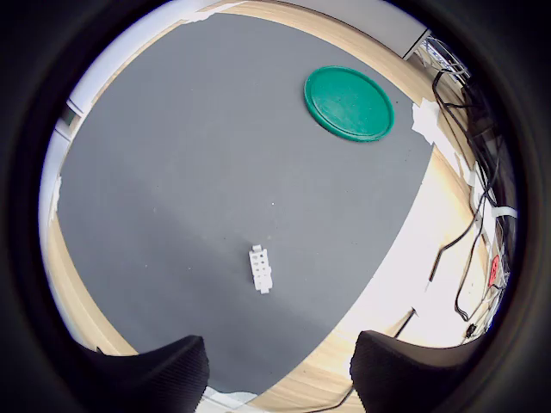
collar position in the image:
not in this picture
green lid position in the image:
(349, 104)
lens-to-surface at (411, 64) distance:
21.0 centimeters
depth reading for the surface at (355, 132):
18.0 centimeters
